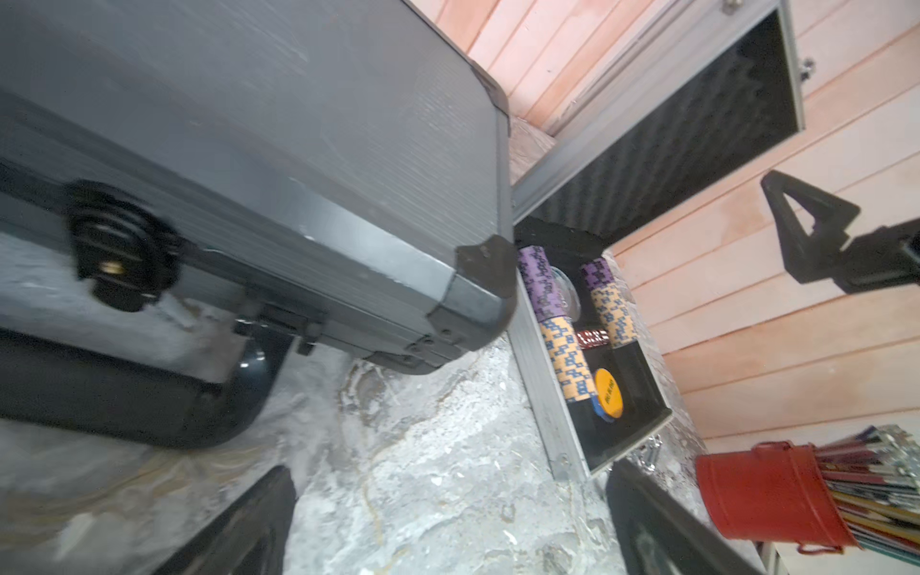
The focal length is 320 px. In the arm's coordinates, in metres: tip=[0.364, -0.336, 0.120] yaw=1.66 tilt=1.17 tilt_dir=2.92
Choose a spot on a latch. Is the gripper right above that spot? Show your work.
Latch: at (118, 247)
Where the gripper would land: (333, 499)
Error right in the picture ~ -0.106 m
Error up in the picture ~ 0.062 m
Picture right, in the arm's axes = (cos(yaw), sin(yaw)) = (cos(1.66), sin(1.66)) = (-0.089, 0.996)
Picture up, in the arm's axes = (-sin(yaw), cos(yaw)) = (-0.996, -0.089)
Move = error right * picture right + error up * picture up = -0.106 * (-0.089, 0.996) + 0.062 * (-0.996, -0.089) = (-0.052, -0.111) m
New position = tip + move = (0.364, -0.336) + (-0.052, -0.111) = (0.312, -0.447) m
Length of the move = sqrt((-0.052)**2 + (-0.111)**2) = 0.123 m
Lined up (within 0.02 m)? 0.123 >= 0.02, so no
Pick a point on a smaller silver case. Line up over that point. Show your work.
Smaller silver case: at (543, 388)
Where the gripper would land: (333, 499)
Error right in the picture ~ 0.155 m
Error up in the picture ~ 0.079 m
Picture right, in the arm's axes = (cos(yaw), sin(yaw)) = (cos(1.66), sin(1.66)) = (-0.089, 0.996)
Picture up, in the arm's axes = (-sin(yaw), cos(yaw)) = (-0.996, -0.089)
Move = error right * picture right + error up * picture up = 0.155 * (-0.089, 0.996) + 0.079 * (-0.996, -0.089) = (-0.092, 0.147) m
New position = tip + move = (0.364, -0.336) + (-0.092, 0.147) = (0.272, -0.189) m
Length of the move = sqrt((-0.092)**2 + 0.147**2) = 0.173 m
Lined up already (within 0.02 m)? 0.173 >= 0.02, so no
